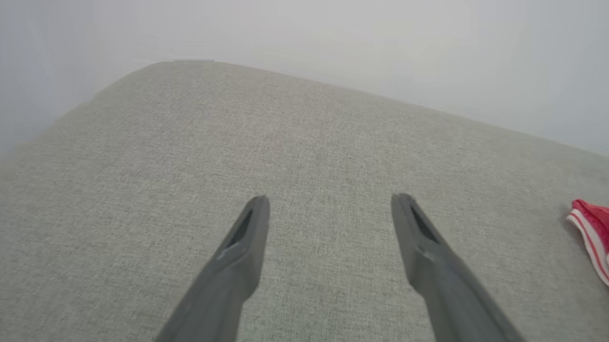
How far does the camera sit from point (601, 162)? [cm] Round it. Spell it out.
thirty-six centimetres
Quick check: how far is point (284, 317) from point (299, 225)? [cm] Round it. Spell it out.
six centimetres
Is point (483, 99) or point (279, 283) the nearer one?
point (279, 283)
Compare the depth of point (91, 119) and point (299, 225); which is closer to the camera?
point (299, 225)
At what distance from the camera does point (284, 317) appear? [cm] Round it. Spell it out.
seventeen centimetres
